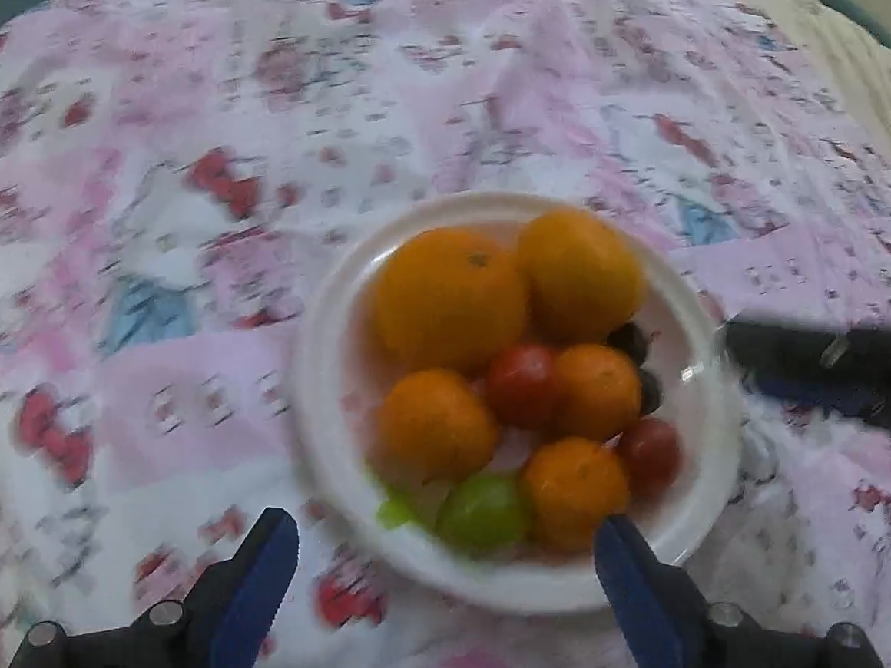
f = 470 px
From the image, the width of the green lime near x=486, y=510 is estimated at 3.3 cm.
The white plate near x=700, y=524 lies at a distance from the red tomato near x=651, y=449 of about 3.8 cm.
